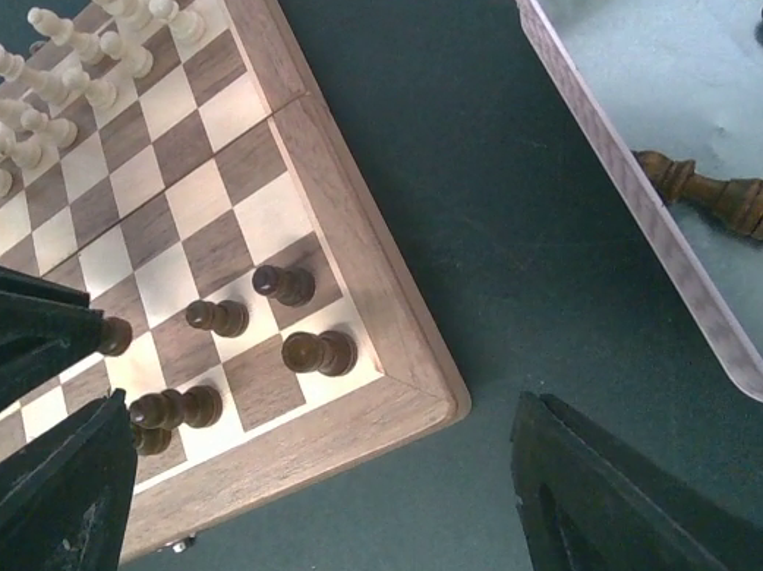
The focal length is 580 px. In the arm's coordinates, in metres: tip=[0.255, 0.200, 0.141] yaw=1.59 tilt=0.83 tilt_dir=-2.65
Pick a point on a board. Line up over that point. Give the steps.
Board: at (216, 172)
Where the gripper would land: (476, 404)
Error right in the image ≈ -0.105 m
Error up in the image ≈ 0.100 m
Image right, in the arm's axes = (cos(yaw), sin(yaw)) = (cos(1.59), sin(1.59)) = (-0.019, 1.000)
Image up, in the arm's axes = (-sin(yaw), cos(yaw)) = (-1.000, -0.019)
Move = error right * image right + error up * image up = -0.105 * (-0.019, 1.000) + 0.100 * (-1.000, -0.019) = (-0.098, -0.107) m
Goal = tip + move = (0.255, 0.200) + (-0.098, -0.107) = (0.157, 0.093) m
Length of the move = sqrt((-0.098)^2 + (-0.107)^2) = 0.145 m
Lined up already (within 0.02 m)? 0.145 >= 0.02, so no
